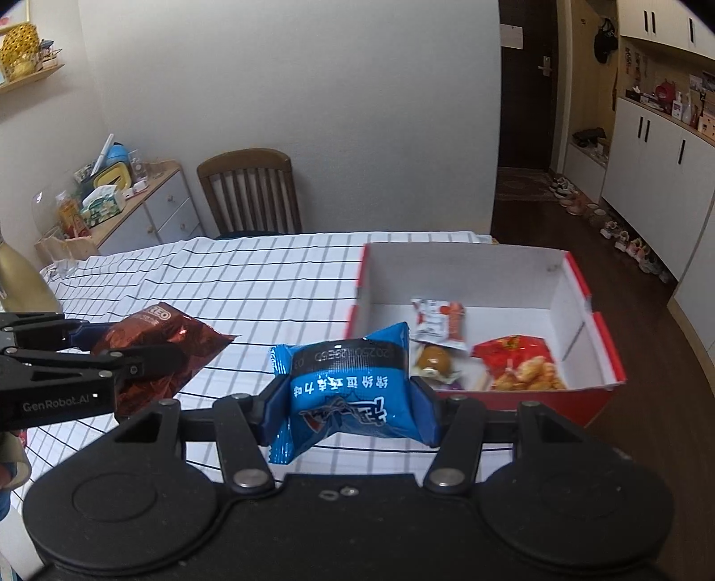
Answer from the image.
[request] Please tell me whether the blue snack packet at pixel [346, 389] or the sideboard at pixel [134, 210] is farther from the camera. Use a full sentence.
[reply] Comparing the blue snack packet at pixel [346, 389] with the sideboard at pixel [134, 210], the object at greater depth is the sideboard.
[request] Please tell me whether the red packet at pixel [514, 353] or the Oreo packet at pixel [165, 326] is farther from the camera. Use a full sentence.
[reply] Comparing the red packet at pixel [514, 353] with the Oreo packet at pixel [165, 326], the object at greater depth is the red packet.
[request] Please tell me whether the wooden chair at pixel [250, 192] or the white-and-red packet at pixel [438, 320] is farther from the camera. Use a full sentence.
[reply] Comparing the wooden chair at pixel [250, 192] with the white-and-red packet at pixel [438, 320], the object at greater depth is the wooden chair.
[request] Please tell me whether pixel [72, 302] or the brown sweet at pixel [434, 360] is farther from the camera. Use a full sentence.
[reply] Comparing pixel [72, 302] with the brown sweet at pixel [434, 360], the object at greater depth is pixel [72, 302].
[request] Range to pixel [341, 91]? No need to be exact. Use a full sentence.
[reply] The camera is separated from pixel [341, 91] by 39 in.
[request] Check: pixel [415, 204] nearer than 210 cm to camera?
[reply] yes
